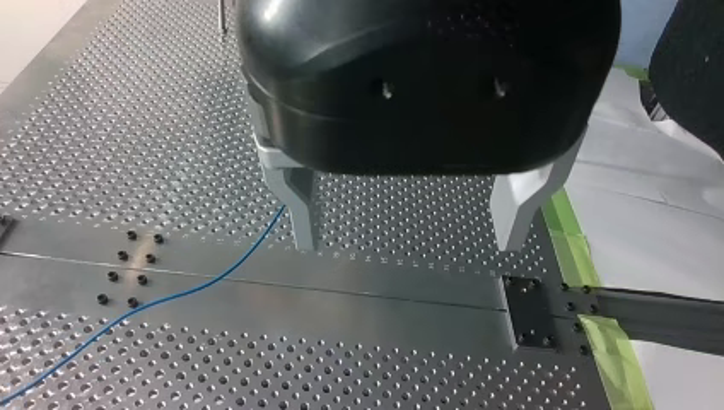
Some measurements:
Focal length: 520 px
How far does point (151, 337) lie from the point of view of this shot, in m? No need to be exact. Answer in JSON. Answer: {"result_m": 0.52}
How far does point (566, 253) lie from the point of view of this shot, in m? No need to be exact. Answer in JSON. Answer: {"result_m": 0.70}
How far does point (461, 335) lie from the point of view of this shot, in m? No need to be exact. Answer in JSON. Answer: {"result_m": 0.58}
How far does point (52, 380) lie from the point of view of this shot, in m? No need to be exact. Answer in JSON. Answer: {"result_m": 0.47}
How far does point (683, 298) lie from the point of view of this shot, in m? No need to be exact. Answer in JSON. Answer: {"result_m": 0.69}
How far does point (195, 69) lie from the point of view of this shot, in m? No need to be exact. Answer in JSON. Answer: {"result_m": 0.86}
